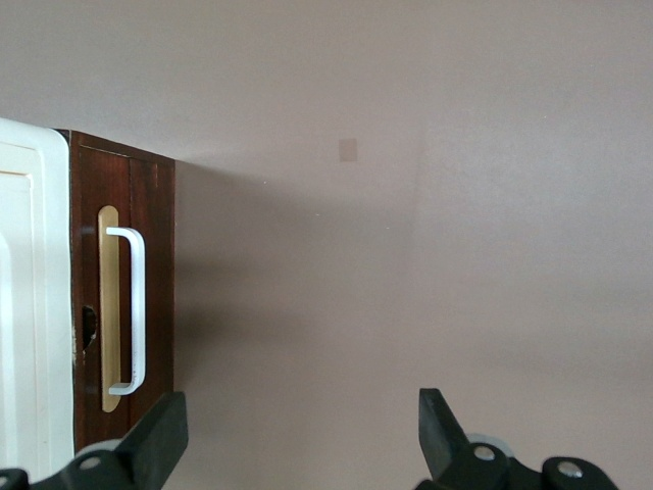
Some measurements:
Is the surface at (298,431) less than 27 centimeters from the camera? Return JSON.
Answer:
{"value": false}
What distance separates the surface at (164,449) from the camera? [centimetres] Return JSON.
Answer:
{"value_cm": 12.9}
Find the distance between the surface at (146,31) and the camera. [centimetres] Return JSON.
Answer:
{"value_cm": 50.4}
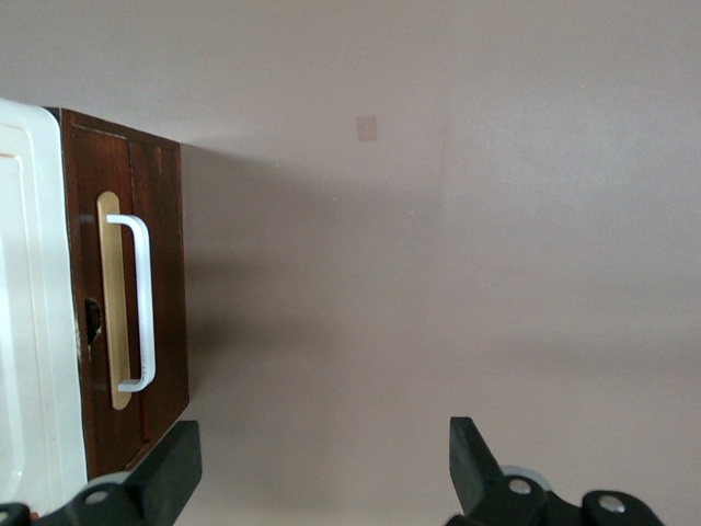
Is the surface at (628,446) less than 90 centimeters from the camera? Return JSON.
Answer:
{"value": true}
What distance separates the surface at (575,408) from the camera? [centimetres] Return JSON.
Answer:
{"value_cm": 56.0}
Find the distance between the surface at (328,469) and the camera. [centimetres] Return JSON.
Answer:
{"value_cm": 58.9}
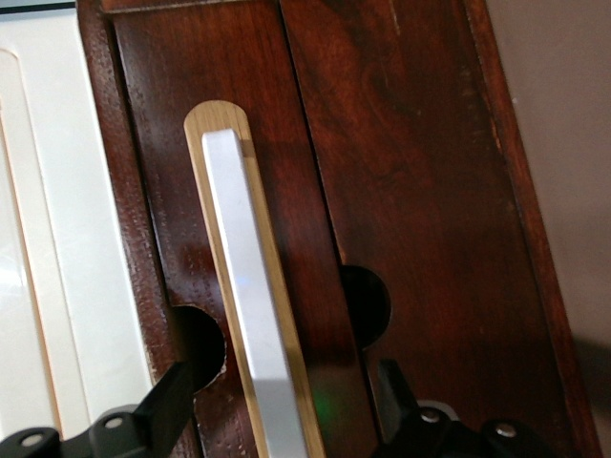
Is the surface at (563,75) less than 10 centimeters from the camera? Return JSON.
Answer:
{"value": false}
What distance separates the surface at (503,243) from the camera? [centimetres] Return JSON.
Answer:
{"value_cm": 18.5}
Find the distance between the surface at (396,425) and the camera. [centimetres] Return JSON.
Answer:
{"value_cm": 11.1}
